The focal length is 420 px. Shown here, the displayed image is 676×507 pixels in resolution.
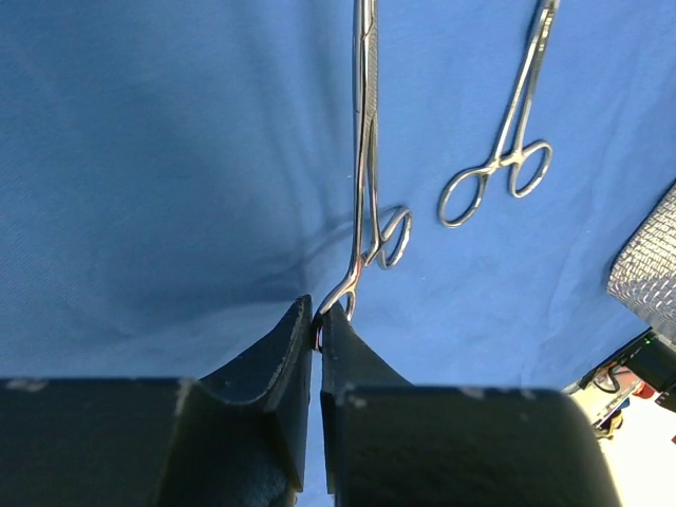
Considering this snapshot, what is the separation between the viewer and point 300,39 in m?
0.102

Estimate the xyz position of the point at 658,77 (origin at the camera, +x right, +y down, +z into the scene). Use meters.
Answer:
(0.157, -0.088, 0.200)

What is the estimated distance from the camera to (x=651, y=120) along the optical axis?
0.726ft

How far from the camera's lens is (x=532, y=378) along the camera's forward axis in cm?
41.5

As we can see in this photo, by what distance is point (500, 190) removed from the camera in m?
0.188

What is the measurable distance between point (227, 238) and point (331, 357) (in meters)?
0.055

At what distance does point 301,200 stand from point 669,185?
0.974 feet

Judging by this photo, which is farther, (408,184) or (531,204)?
(531,204)

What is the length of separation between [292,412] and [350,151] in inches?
3.18

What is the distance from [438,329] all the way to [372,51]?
0.543ft

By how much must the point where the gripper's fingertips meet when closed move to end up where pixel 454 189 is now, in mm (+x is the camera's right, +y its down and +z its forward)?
(54, -45, 21)

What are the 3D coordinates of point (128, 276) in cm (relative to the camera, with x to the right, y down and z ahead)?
(-5.8, 0.5, 11.6)

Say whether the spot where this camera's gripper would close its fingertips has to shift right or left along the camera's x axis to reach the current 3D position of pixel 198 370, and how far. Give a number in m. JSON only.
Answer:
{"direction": "left", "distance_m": 0.046}

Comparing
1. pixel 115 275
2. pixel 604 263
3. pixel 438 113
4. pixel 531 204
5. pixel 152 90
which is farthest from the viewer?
pixel 604 263

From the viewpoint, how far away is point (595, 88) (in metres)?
0.178

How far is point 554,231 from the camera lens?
0.787 ft

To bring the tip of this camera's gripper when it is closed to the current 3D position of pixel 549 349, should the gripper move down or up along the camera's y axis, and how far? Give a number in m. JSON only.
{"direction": "down", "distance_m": 0.067}

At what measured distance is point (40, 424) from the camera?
0.031m

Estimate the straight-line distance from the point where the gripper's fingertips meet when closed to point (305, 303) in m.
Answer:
0.015

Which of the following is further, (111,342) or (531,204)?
(531,204)

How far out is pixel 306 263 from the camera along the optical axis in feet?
0.493

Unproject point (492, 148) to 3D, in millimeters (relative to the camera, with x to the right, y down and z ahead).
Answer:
(64, -45, 168)

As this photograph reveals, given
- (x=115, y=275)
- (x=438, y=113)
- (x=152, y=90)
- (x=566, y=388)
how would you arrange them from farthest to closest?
1. (x=566, y=388)
2. (x=438, y=113)
3. (x=115, y=275)
4. (x=152, y=90)

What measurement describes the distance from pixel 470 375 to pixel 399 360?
10.4 centimetres

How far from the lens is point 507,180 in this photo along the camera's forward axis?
0.186 m

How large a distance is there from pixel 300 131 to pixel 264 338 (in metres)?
0.058

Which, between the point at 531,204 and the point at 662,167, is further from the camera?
the point at 662,167
